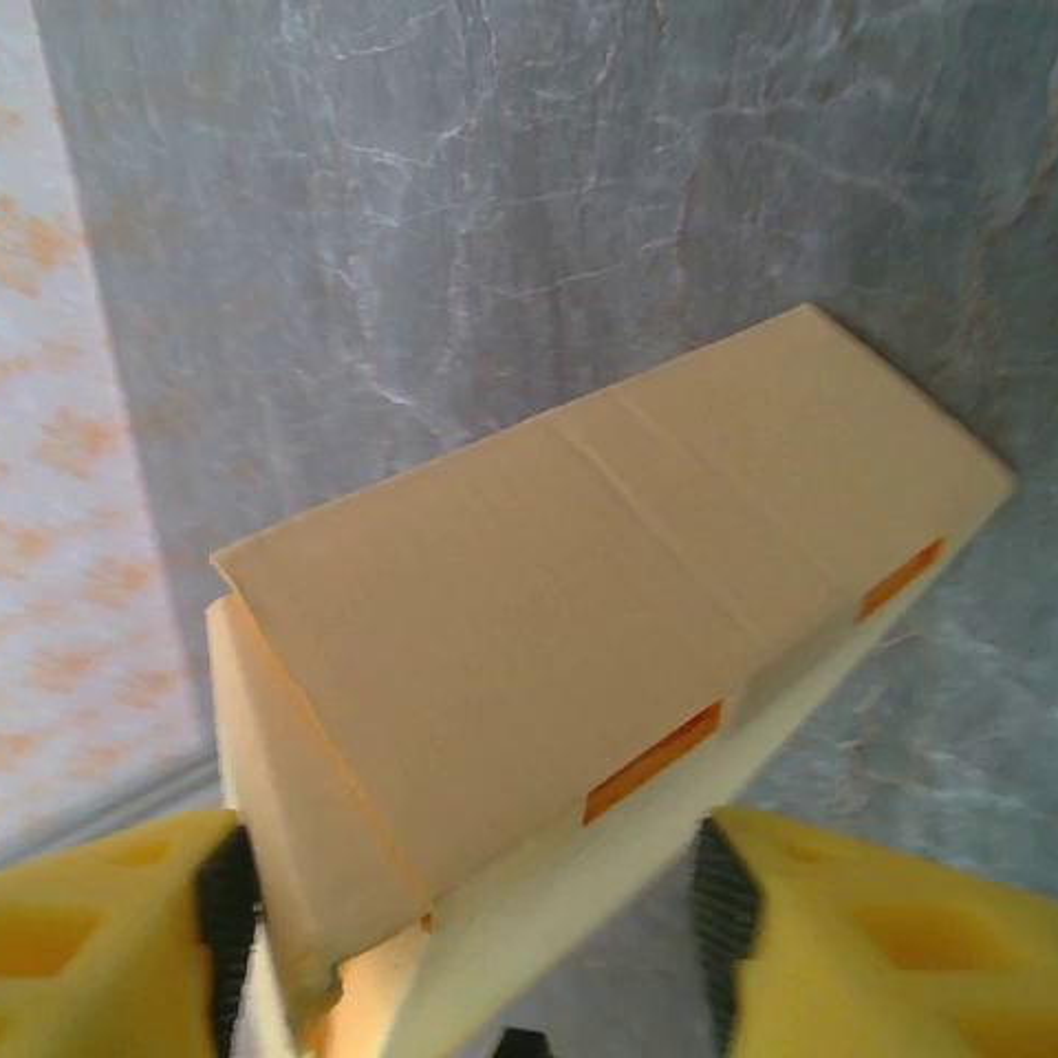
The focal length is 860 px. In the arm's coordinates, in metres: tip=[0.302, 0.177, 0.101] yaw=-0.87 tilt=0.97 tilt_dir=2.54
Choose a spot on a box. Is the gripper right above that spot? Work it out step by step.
Box: at (477, 660)
Where the gripper would land: (638, 742)
Offset right in the image ≈ -0.007 m
Offset up in the image ≈ 0.020 m
Image right, in the arm's axes = (cos(yaw), sin(yaw)) = (cos(-0.87), sin(-0.87)) = (0.645, -0.764)
Image up, in the arm's axes = (-sin(yaw), cos(yaw)) = (0.764, 0.645)
Move = offset right × image right + offset up × image up = -0.007 × (0.645, -0.764) + 0.020 × (0.764, 0.645) = (0.011, 0.018) m
Goal = tip + move = (0.302, 0.177) + (0.011, 0.018) = (0.313, 0.195) m
Distance to move = √(0.011² + 0.018²) = 0.021 m
Lined up (within 0.02 m)? 0.021 ≥ 0.02, so no
